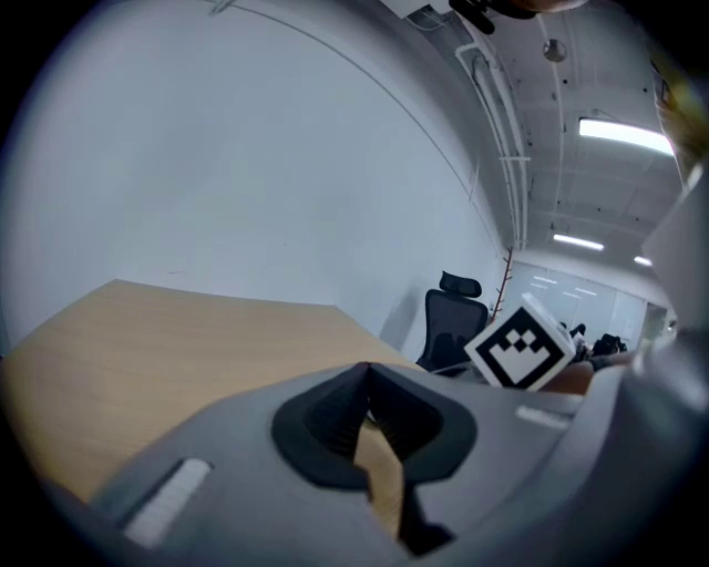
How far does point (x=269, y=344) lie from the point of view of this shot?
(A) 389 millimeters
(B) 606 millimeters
(A) 389 millimeters
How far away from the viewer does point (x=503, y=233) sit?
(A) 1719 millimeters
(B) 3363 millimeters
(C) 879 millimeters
(B) 3363 millimeters
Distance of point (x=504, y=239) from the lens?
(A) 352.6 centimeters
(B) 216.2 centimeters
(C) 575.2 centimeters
(A) 352.6 centimeters
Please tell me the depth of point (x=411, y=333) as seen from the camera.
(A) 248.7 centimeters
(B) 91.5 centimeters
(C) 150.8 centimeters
(C) 150.8 centimeters
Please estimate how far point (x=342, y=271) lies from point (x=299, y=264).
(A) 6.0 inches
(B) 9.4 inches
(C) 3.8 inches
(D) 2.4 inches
(B) 9.4 inches
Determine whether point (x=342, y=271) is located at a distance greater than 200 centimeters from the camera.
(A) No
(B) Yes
(A) No
